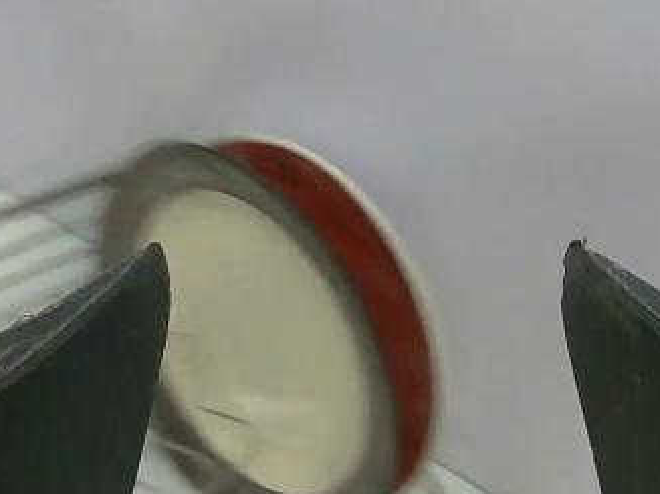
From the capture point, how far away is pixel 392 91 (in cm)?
38.6

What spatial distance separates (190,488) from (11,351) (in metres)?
0.426

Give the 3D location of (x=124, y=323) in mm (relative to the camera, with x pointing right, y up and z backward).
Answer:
(-30, -11, -119)

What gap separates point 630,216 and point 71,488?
33.6 centimetres

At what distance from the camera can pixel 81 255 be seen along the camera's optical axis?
55.0cm

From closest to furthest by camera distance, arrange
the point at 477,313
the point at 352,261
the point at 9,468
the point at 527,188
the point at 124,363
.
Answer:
the point at 9,468 → the point at 124,363 → the point at 352,261 → the point at 527,188 → the point at 477,313

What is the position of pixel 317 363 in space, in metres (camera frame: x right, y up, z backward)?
(-0.005, -0.056, -0.391)

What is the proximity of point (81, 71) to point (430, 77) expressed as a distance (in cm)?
21.2

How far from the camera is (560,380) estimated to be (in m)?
0.484

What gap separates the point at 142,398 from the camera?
0.415 feet

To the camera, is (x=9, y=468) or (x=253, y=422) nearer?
(x=9, y=468)

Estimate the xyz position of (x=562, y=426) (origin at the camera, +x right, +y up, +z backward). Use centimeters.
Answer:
(14.9, -11.5, -51.2)

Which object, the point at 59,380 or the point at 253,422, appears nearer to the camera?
the point at 59,380

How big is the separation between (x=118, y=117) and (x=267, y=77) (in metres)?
0.113

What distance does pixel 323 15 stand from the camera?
37.1 centimetres

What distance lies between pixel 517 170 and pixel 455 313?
0.120 m

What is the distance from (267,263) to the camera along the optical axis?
386mm

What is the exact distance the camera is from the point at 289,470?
422 mm

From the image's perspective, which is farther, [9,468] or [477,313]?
[477,313]

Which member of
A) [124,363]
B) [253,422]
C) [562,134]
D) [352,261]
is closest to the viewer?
[124,363]

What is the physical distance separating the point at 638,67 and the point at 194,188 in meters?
0.213

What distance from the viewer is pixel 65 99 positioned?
1.569 feet

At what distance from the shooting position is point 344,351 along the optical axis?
37.6 centimetres
